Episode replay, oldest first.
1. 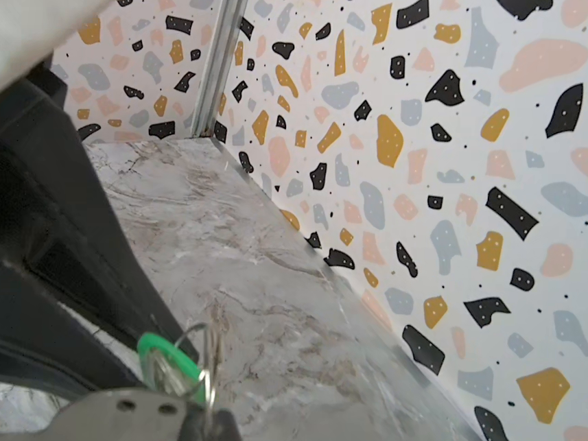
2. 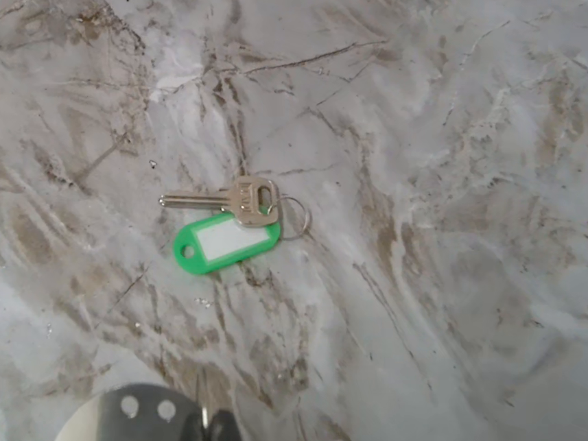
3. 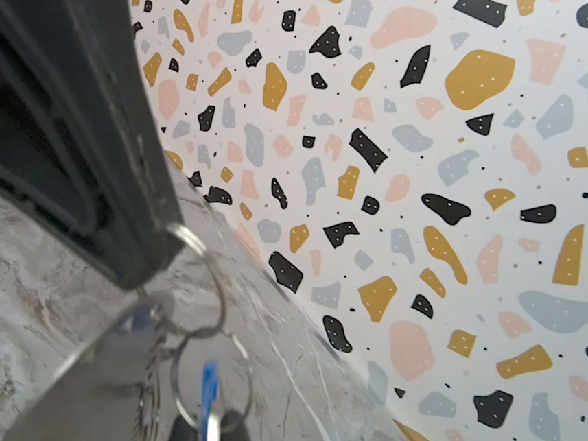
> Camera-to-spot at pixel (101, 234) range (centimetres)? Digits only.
8.2
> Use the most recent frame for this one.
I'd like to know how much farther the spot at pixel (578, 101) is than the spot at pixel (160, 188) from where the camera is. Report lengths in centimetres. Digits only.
41.5
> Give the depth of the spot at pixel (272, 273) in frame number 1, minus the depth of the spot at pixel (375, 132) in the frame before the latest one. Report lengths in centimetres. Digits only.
37.7
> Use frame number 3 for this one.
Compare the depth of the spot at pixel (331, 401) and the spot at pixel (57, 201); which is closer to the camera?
spot at pixel (57, 201)
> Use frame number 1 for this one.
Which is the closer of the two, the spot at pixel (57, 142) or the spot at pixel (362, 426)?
spot at pixel (57, 142)
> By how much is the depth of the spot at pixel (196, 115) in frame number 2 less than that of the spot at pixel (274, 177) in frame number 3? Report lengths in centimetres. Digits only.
43.9
